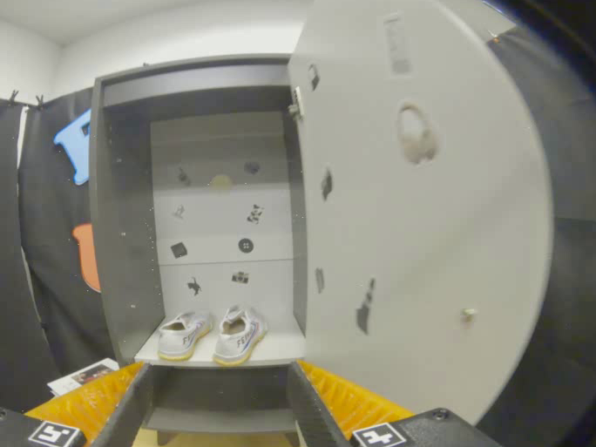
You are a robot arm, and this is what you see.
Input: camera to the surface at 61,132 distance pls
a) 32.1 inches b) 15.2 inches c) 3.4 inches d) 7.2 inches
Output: a
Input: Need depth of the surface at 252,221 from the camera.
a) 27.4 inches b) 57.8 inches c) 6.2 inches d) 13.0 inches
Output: a
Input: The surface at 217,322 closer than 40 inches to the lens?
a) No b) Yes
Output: b
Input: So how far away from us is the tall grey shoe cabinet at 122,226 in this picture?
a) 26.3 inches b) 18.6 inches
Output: b
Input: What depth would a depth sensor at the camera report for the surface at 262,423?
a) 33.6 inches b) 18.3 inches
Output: b
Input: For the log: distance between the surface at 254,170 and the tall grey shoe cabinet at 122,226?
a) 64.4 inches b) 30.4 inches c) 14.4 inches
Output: c
